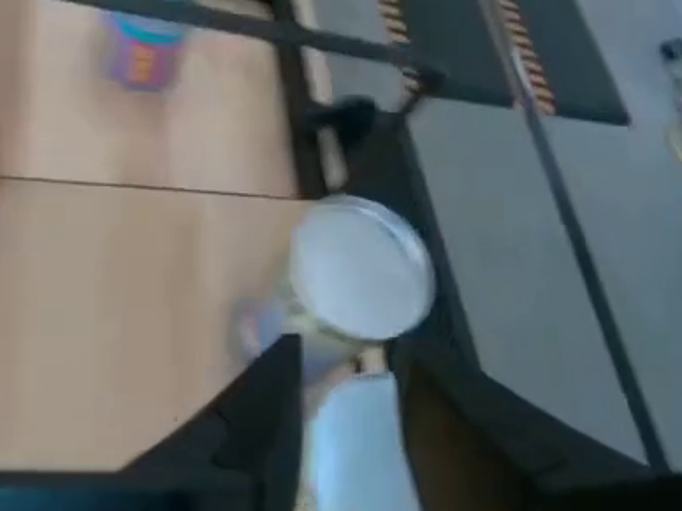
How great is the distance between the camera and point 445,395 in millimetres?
79

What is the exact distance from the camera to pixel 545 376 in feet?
4.544

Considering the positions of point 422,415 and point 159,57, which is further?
point 159,57

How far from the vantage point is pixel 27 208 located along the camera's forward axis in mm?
301

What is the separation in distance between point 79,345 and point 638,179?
6.647 ft

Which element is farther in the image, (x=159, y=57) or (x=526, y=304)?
(x=526, y=304)

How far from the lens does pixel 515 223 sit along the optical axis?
5.196 feet

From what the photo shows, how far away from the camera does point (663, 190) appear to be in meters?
1.998

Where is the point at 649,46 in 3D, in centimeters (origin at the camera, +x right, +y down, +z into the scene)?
(124.6, -85.0, 242.8)

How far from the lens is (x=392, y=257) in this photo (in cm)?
27.3

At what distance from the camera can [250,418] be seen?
0.068 metres

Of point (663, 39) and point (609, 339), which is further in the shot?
point (663, 39)

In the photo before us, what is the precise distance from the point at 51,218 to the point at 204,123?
16.4 cm

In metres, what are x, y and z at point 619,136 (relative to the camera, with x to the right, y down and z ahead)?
(0.943, -0.407, 2.027)

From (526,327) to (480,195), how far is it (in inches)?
14.61

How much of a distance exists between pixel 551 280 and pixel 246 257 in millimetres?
1347

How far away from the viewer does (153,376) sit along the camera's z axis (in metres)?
0.293
